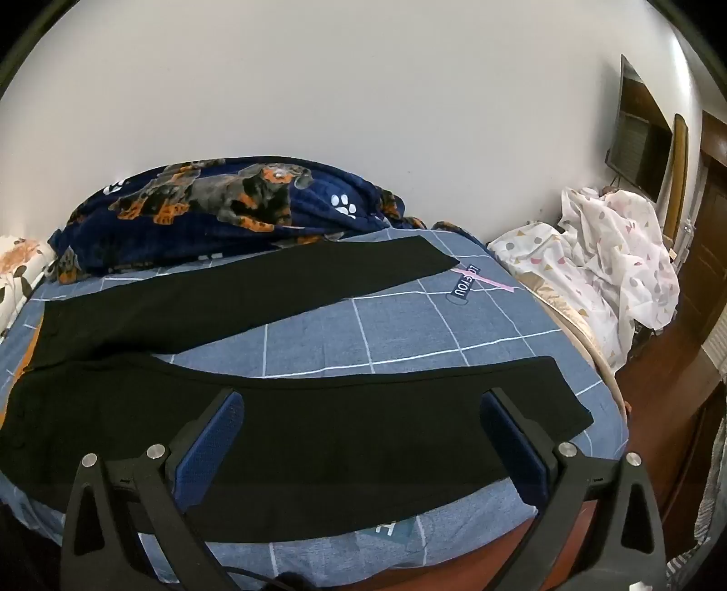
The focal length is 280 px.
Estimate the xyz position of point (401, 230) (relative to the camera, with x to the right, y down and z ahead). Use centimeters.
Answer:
(9.3, -18.8, 64.4)

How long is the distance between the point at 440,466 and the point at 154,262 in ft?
1.842

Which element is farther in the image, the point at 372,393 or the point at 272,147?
the point at 272,147

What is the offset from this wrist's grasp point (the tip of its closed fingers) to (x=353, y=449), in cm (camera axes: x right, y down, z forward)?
(-1.0, 9.4, 11.0)

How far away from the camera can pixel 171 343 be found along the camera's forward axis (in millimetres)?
303

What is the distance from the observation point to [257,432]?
9.24 inches

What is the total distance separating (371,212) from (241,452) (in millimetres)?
577

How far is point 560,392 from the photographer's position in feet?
1.000

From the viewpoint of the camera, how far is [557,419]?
0.888ft

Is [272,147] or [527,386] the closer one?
[527,386]

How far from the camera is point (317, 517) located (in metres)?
0.182

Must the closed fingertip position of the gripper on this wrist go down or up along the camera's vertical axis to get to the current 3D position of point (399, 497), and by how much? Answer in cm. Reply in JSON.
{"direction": "down", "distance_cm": 12.6}

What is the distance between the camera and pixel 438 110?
0.559 metres

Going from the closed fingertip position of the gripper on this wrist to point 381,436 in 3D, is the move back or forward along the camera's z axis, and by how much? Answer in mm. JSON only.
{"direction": "forward", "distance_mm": 123}

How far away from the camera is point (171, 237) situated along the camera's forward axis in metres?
0.412

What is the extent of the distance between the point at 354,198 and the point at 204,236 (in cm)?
33.6

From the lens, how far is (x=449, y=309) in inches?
16.74

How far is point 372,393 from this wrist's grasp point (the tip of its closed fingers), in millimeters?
173

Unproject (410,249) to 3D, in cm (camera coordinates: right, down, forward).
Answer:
(9.9, -12.4, 56.1)

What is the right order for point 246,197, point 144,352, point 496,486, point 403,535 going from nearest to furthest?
point 403,535, point 496,486, point 144,352, point 246,197

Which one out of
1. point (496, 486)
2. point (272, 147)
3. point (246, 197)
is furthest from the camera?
point (272, 147)

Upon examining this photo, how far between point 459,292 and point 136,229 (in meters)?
0.614

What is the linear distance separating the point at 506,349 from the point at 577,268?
599mm

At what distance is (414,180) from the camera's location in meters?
0.673

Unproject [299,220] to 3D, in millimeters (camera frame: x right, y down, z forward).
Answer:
(-119, -168, 503)

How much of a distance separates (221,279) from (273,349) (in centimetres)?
17.9

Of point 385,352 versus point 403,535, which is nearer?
point 403,535
